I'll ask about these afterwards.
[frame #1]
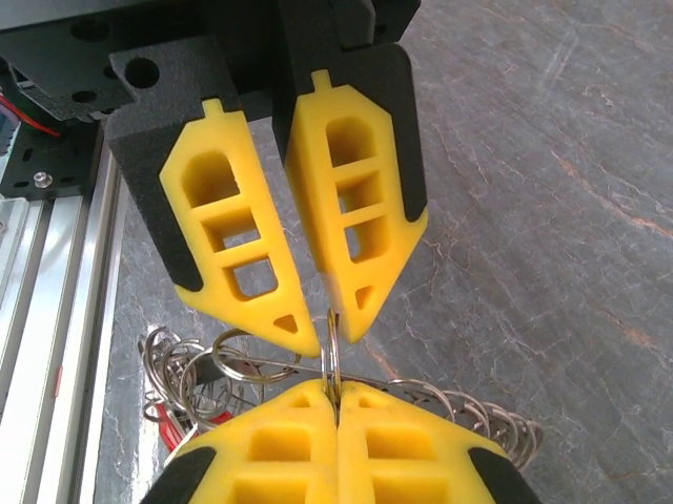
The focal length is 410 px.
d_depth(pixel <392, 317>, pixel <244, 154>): 0.20 m
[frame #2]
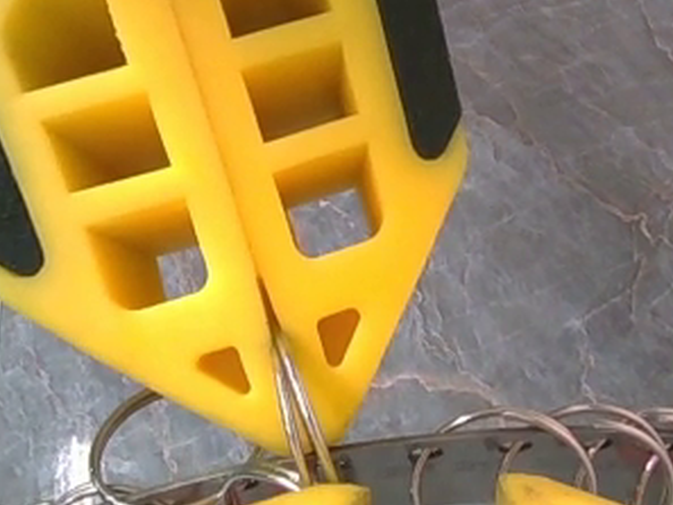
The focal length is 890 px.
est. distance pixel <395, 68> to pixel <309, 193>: 0.02 m
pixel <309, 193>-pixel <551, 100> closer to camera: pixel <309, 193>
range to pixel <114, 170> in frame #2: 0.10 m
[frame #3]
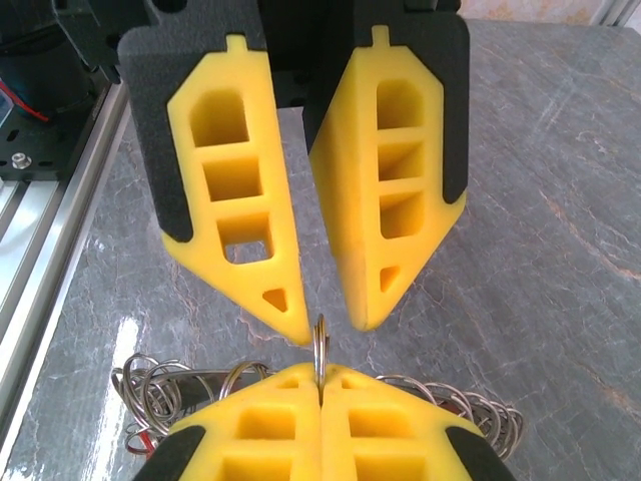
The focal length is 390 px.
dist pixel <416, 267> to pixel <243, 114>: 0.05 m
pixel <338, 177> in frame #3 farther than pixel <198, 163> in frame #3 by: 0.03 m
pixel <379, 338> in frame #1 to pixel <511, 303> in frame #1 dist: 0.10 m
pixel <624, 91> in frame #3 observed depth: 0.49 m
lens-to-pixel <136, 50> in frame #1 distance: 0.08 m
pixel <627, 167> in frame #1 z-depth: 0.38 m
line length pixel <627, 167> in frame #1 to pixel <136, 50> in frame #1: 0.43 m
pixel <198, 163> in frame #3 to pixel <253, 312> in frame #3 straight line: 0.03 m
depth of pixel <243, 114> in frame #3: 0.08 m
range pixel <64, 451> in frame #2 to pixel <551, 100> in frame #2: 0.23 m
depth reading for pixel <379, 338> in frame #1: 0.28 m
